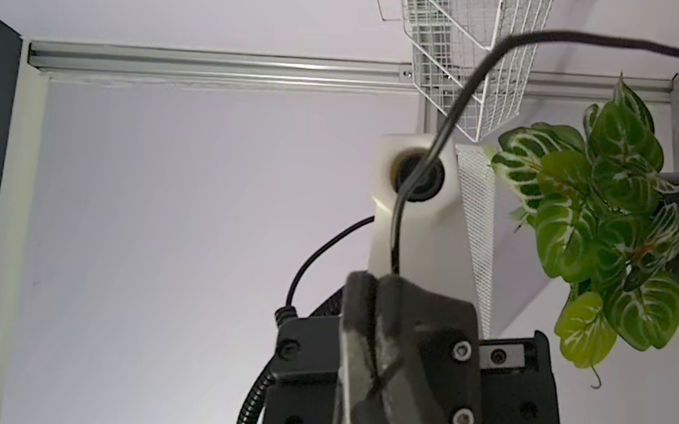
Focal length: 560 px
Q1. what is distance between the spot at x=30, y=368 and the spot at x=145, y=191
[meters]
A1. 0.262 m

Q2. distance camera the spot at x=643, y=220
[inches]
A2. 11.9 in

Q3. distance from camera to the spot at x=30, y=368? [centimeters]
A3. 91.5 cm

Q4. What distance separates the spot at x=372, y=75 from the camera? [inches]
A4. 34.1 in

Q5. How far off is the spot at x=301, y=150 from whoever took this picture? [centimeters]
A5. 89.3 cm

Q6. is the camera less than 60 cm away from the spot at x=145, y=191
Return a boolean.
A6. False

